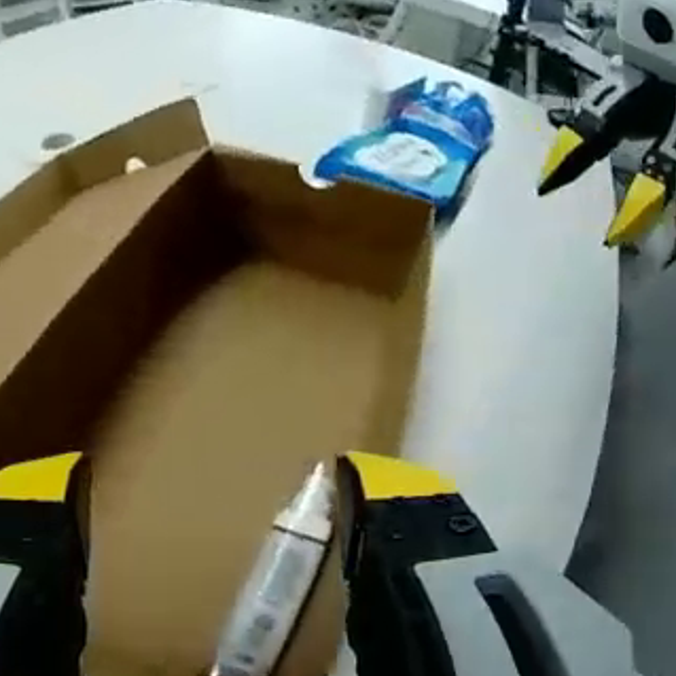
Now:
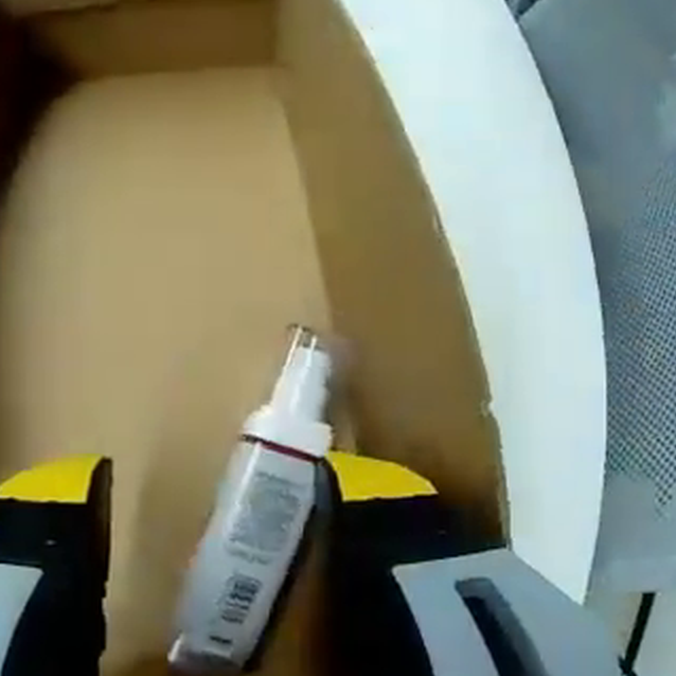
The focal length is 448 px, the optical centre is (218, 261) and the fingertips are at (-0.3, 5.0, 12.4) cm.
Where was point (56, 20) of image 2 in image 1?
[255, 206]
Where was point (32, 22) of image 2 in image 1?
[237, 200]
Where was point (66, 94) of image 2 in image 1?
[243, 262]
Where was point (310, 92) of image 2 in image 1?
[399, 341]
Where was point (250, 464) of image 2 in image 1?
[279, 545]
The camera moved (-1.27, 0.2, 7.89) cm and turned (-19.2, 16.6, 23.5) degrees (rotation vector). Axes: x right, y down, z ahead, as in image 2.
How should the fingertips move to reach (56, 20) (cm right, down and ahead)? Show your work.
Same point in image 1: (255, 206)
Lens distortion: too large to triangulate
Estimated depth ≈ 19.0 cm
Right of the camera ≈ -8.1 cm
Down from the camera ≈ -12.1 cm
From the fingertips = (right, down, depth) - fingertips = (-8.1, -12.1, 19.0) - (-0.3, 5.0, 12.4) = (-7.8, -17.1, 6.6) cm
Between the fingers? no
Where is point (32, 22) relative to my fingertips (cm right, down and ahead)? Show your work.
Same point in image 1: (237, 200)
Lens distortion: too large to triangulate
Estimated depth ≈ 18.8 cm
Right of the camera ≈ -9.3 cm
Down from the camera ≈ -12.0 cm
From the fingertips = (right, down, depth) - fingertips = (-9.3, -12.0, 18.8) - (-0.3, 5.0, 12.4) = (-9.0, -17.0, 6.4) cm
Between the fingers? no
